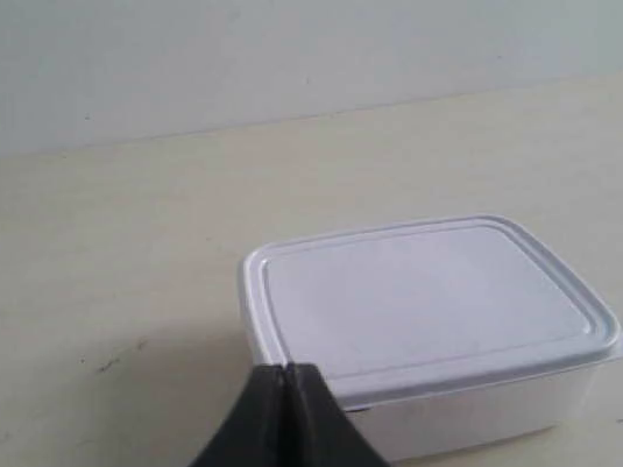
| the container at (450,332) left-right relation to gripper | right |
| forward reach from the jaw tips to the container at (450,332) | 156 millimeters |
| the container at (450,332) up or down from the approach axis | down |
